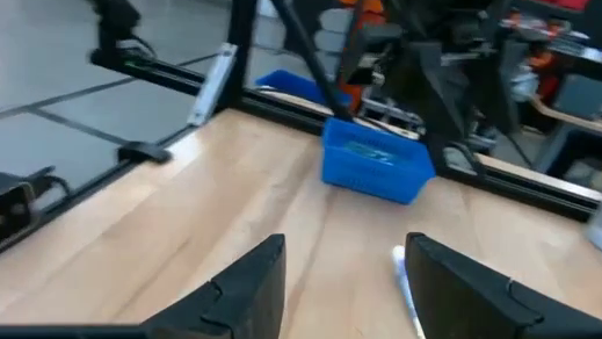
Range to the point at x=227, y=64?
0.61 metres
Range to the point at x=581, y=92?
1.71 metres
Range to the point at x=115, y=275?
0.30 metres
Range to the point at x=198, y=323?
0.06 metres
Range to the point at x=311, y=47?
0.61 metres
